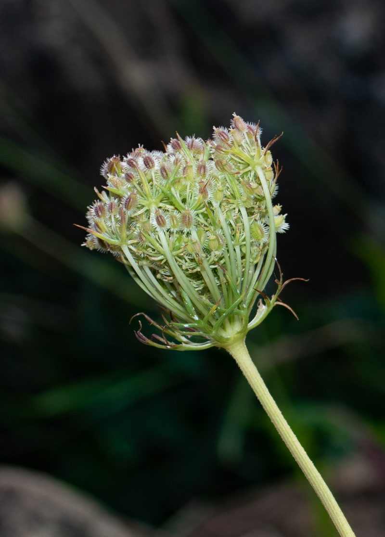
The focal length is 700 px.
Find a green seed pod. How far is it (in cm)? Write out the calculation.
Location: (194, 230)
Endpoints: (180, 138), (210, 346)
Span in pixels = √((210 - 180)² + (346 - 138)²) = 210 px
Physical span ≈ 4.0 cm
Distance from the camera = focal length · physical span / span in pixels = 700 · 4.0 / 210 = 13.3 cm
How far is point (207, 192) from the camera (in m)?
0.13
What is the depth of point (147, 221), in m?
0.13
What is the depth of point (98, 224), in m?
0.13
